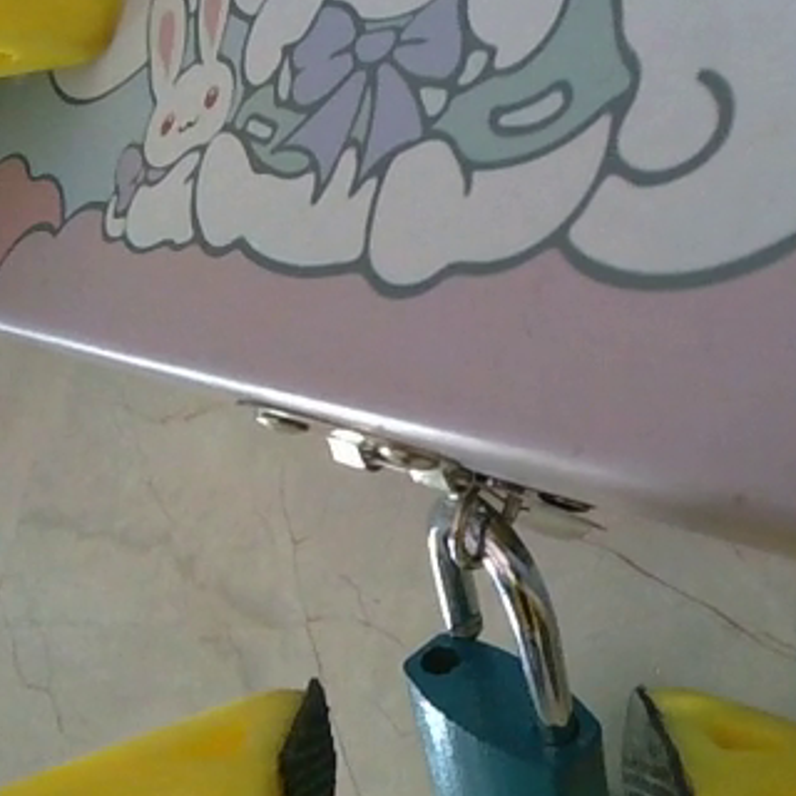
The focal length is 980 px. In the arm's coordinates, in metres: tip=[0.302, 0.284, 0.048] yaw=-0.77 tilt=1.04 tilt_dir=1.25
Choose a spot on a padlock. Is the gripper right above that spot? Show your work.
Padlock: at (508, 754)
Where the gripper would land: (533, 745)
Error right in the picture ≈ -0.002 m
Error up in the picture ≈ -0.001 m
Picture right, in the arm's axes = (cos(yaw), sin(yaw)) = (cos(-0.77), sin(-0.77)) = (0.718, -0.696)
Picture up, in the arm's axes = (-sin(yaw), cos(yaw)) = (0.696, 0.718)
Move = error right × picture right + error up × picture up = -0.002 × (0.718, -0.696) + (-0.001) × (0.696, 0.718) = (-0.002, 0.001) m
Target = tip + move = (0.302, 0.284) + (-0.002, 0.001) = (0.300, 0.285) m
Length of the move = √((-0.002)² + 0.001²) = 0.002 m
Lined up (within 0.02 m)? 0.002 < 0.02, so yes
